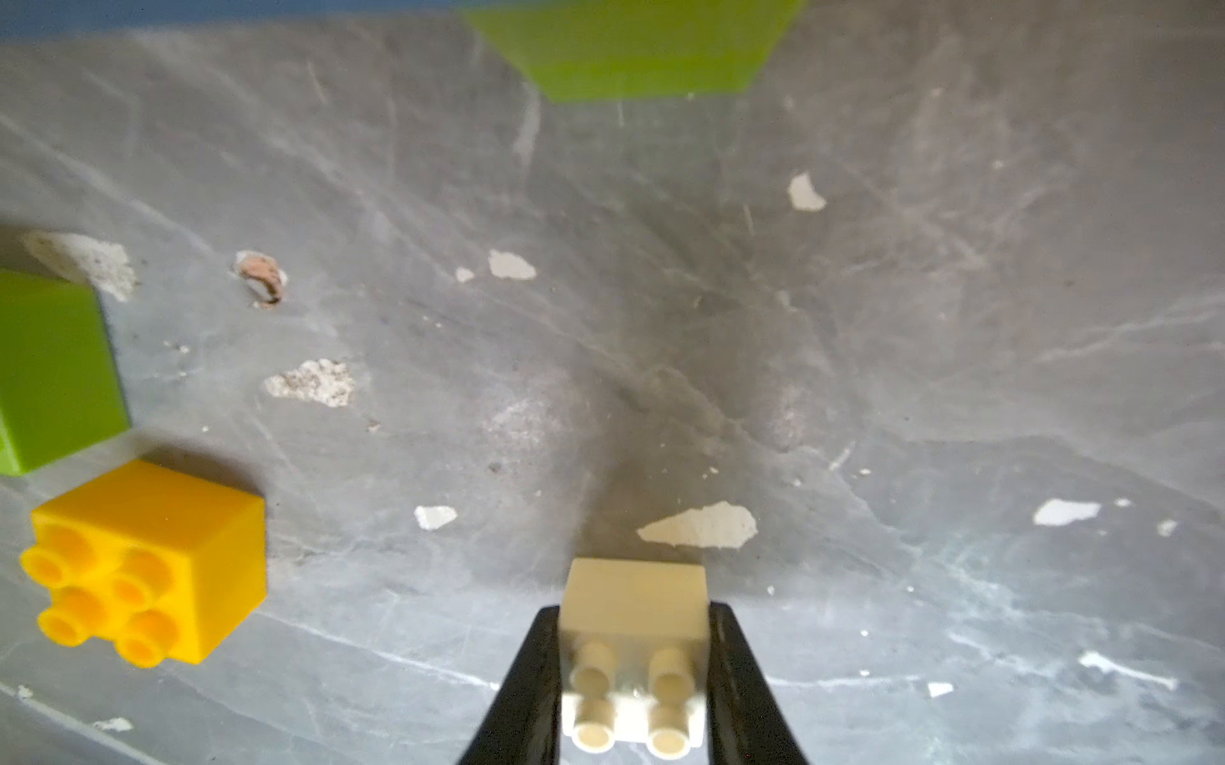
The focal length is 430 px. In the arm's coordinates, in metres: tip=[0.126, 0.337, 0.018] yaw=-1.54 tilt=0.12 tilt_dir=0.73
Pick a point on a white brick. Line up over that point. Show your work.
White brick: at (633, 592)
Going straight down, the gripper lands at: (628, 630)
Offset right in the image ≈ 0.001 m
Offset up in the image ≈ 0.009 m
Image right, in the arm's axes = (cos(yaw), sin(yaw)) = (cos(-1.54), sin(-1.54)) = (0.031, -1.000)
Image up, in the arm's axes = (-sin(yaw), cos(yaw)) = (1.000, 0.031)
Move = offset right × image right + offset up × image up = 0.001 × (0.031, -1.000) + 0.009 × (1.000, 0.031) = (0.009, -0.001) m
Goal = tip + move = (0.126, 0.337) + (0.009, -0.001) = (0.135, 0.336) m
Length of the move = √(0.009² + (-0.001)²) = 0.009 m
Lined up before moving (within 0.02 m)? 0.009 < 0.02, so yes
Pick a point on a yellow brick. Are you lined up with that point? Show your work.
Yellow brick: at (150, 563)
Going straight down, the gripper lands at: (628, 630)
Offset right in the image ≈ -0.099 m
Offset up in the image ≈ 0.017 m
Image right, in the arm's axes = (cos(yaw), sin(yaw)) = (cos(-1.54), sin(-1.54)) = (0.031, -1.000)
Image up, in the arm's axes = (-sin(yaw), cos(yaw)) = (1.000, 0.031)
Move = offset right × image right + offset up × image up = -0.099 × (0.031, -1.000) + 0.017 × (1.000, 0.031) = (0.014, 0.100) m
Goal = tip + move = (0.126, 0.337) + (0.014, 0.100) = (0.140, 0.437) m
Length of the move = √(0.014² + 0.100²) = 0.101 m
Lined up (within 0.02 m)? 0.101 ≥ 0.02, so no
